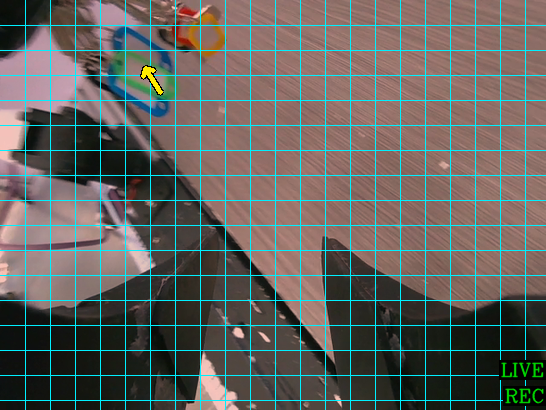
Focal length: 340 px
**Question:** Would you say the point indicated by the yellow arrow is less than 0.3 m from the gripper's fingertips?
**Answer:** yes

